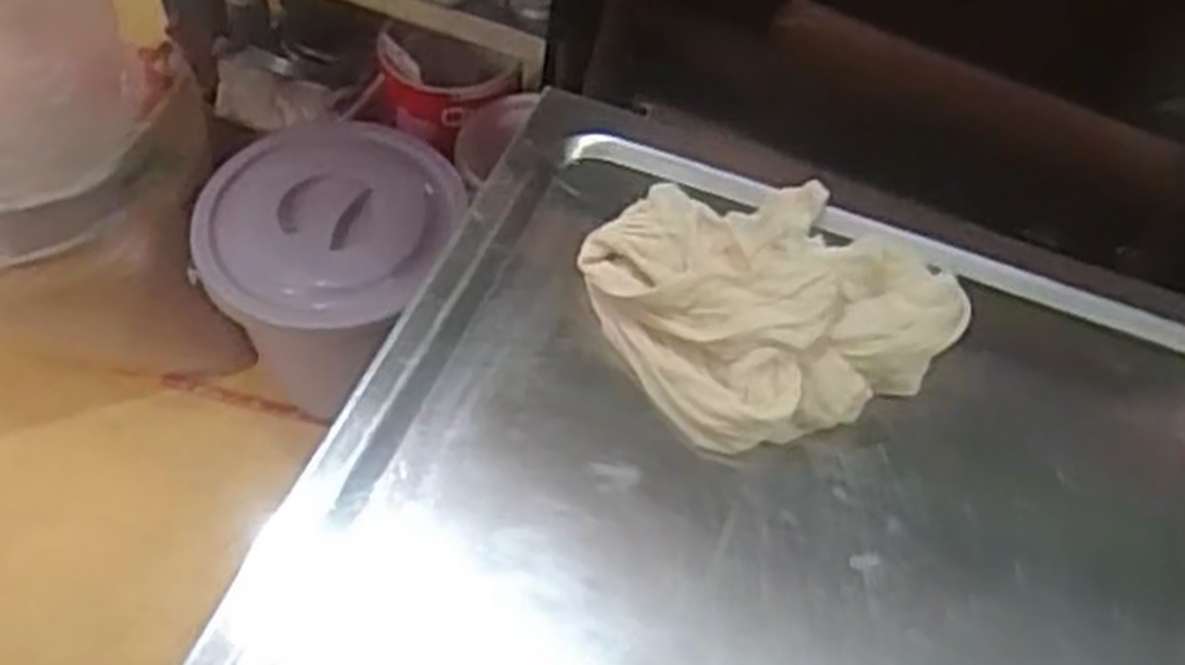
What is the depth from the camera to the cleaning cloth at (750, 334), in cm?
79.4
